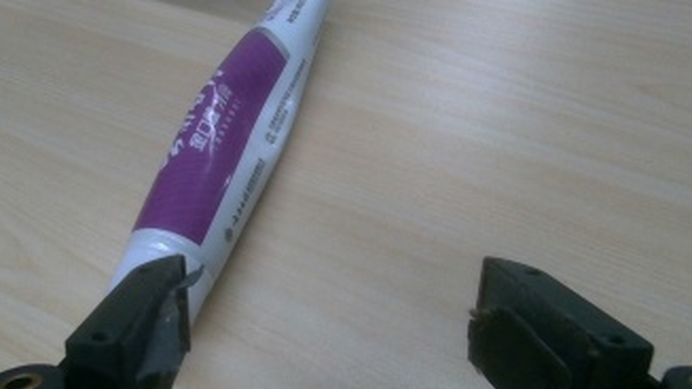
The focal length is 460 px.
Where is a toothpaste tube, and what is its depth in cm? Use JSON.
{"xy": [223, 155], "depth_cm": 15.6}
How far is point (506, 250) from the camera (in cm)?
15.9
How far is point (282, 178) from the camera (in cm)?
18.4
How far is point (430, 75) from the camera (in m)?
0.213
